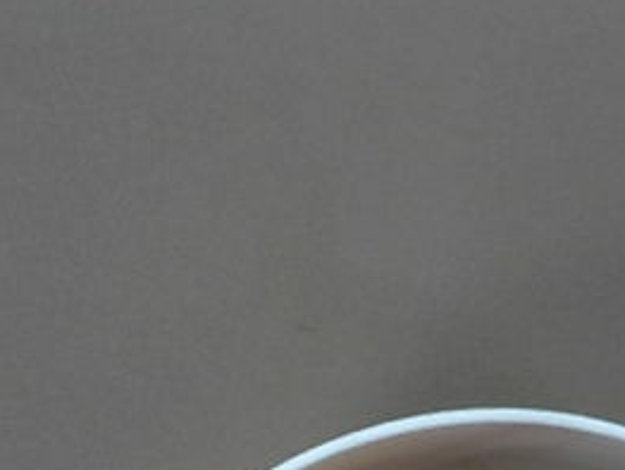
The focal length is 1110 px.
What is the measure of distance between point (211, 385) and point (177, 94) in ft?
0.173

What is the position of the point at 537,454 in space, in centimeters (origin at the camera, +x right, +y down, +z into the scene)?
(3.5, 3.4, 16.8)

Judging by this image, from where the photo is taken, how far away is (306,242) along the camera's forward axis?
0.653ft

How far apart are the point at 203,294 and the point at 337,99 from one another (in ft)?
0.139

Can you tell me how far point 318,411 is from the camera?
19.5cm

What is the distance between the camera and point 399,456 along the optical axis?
0.541 feet

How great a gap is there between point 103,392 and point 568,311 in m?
0.083

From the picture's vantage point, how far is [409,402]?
19.4cm

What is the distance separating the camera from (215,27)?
20.5 cm

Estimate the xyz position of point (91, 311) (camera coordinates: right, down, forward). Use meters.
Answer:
(-0.039, 0.014, 0.201)

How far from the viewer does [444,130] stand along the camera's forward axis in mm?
199

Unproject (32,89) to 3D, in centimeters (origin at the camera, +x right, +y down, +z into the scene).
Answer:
(-5.0, -2.6, 20.7)

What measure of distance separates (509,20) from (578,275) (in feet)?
0.158

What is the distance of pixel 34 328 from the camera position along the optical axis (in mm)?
202

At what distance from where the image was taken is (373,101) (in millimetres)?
201

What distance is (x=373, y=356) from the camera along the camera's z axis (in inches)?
7.69

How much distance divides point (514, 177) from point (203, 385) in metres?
0.066

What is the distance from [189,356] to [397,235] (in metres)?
0.042
